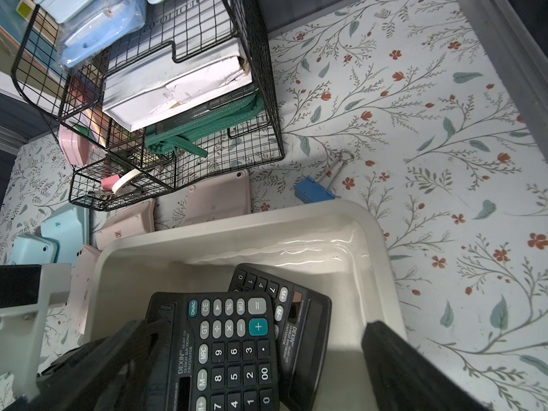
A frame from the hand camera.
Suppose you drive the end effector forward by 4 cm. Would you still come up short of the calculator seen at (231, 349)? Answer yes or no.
Yes.

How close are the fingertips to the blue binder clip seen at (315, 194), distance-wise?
10.1 in.

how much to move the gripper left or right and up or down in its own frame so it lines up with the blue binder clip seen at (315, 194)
3.2 in to the right, 2.0 in down.

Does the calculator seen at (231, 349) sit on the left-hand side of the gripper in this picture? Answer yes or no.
Yes.

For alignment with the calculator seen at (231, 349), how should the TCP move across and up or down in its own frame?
1.2 in to the left, 6.6 in down.

